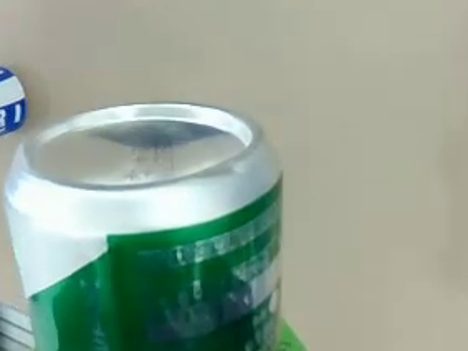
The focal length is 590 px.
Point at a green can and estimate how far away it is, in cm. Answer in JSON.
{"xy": [146, 206], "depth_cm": 9.4}
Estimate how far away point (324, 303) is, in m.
0.350
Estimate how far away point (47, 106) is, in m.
0.430
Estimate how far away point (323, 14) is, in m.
0.295
